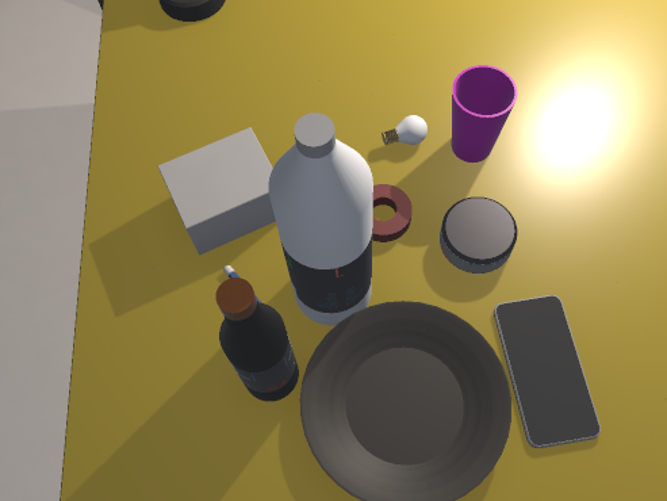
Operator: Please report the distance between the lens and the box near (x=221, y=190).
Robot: 781 millimeters
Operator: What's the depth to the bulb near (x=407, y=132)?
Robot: 850 millimeters
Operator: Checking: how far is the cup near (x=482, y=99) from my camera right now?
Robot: 833 millimeters
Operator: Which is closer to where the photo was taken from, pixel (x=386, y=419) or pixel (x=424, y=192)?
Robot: Pixel (x=386, y=419)
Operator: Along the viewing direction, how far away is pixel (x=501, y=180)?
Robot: 850 millimeters
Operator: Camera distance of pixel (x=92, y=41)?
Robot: 2086 millimeters
